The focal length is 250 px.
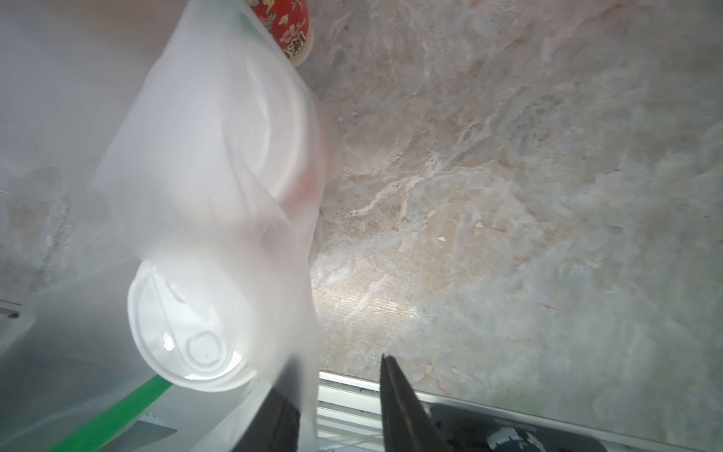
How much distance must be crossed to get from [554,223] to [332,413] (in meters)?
0.35

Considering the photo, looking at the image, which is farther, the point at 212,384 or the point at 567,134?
the point at 567,134

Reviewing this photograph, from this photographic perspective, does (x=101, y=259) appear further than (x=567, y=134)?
Yes

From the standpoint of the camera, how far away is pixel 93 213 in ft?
1.12

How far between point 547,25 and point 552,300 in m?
0.27

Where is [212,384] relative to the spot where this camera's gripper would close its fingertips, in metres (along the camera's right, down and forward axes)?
(-0.073, 0.030, 0.043)

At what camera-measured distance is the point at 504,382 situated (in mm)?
304

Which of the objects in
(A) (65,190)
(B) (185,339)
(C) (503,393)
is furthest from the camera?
(A) (65,190)

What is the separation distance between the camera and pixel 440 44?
272mm

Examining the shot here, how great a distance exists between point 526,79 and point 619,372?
32.5 cm

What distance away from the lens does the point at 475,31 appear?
10.48 inches

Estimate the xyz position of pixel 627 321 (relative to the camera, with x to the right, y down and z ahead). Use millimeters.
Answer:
(314, 99, 282)

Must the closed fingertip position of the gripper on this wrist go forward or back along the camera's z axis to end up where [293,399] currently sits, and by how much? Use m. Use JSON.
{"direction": "back", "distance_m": 0.017}

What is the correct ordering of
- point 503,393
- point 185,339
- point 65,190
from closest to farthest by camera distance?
point 185,339
point 503,393
point 65,190

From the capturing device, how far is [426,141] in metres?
0.28

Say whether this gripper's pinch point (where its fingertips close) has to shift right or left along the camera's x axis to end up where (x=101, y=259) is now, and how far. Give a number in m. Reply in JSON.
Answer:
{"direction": "left", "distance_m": 0.335}

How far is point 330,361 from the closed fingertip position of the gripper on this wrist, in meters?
0.26

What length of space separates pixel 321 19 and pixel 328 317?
0.33 m

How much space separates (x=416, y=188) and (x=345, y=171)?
0.277 ft

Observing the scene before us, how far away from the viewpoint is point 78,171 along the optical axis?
337mm

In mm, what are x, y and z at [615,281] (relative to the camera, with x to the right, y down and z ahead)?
(296, 57, 278)

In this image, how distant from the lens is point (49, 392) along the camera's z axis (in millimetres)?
336

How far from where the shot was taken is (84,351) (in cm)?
35.0

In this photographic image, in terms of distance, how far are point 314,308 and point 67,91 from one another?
0.41m

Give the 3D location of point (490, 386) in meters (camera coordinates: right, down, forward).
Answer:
(0.176, 0.182, 0.307)

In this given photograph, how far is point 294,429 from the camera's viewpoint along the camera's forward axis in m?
0.08

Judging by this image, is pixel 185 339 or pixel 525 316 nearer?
pixel 185 339
